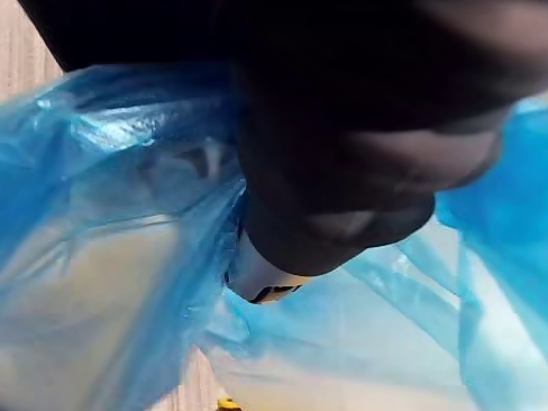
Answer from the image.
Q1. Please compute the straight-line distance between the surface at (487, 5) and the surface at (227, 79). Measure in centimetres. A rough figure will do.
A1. 6 centimetres

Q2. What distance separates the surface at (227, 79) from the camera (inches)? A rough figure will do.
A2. 4 inches

